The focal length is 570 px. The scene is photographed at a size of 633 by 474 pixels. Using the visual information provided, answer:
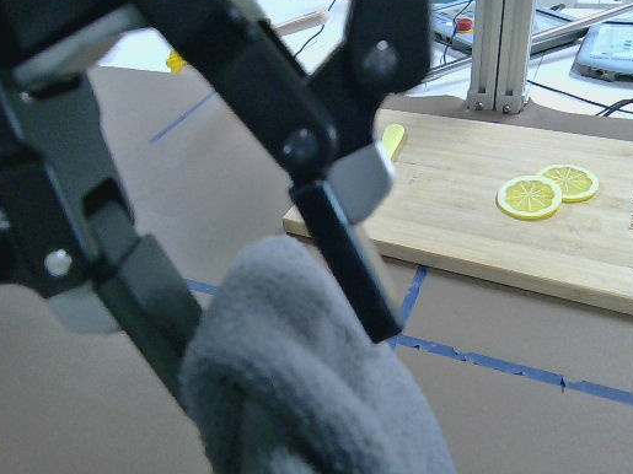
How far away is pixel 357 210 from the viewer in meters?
0.127

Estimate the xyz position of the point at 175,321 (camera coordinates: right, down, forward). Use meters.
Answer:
(-0.037, 0.022, 0.149)

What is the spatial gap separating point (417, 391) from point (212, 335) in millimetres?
66

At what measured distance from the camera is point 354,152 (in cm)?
12.3

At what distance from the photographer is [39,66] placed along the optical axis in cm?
11.9

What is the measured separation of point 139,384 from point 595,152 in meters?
0.484

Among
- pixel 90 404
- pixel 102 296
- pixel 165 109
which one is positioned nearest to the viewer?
pixel 102 296

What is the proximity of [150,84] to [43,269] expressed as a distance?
2.683ft

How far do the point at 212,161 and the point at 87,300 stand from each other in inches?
21.97

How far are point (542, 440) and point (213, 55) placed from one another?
33.5 centimetres

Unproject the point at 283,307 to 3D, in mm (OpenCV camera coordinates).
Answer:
(-8, 17, 134)

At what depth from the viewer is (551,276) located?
0.443 metres

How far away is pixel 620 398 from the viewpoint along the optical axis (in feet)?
1.205

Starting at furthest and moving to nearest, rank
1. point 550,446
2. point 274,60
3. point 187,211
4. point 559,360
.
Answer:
point 187,211 → point 559,360 → point 550,446 → point 274,60

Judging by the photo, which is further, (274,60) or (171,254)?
(171,254)

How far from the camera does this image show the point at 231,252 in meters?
0.543

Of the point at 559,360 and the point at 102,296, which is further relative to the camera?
the point at 559,360

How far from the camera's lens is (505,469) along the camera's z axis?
0.341 metres

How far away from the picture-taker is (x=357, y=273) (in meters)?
0.130

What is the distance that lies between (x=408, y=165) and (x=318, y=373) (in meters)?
0.493

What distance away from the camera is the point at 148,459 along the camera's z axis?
38.1cm

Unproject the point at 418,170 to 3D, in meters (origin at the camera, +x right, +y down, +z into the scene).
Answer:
(0.105, -0.069, 0.585)

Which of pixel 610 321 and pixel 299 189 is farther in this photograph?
pixel 610 321
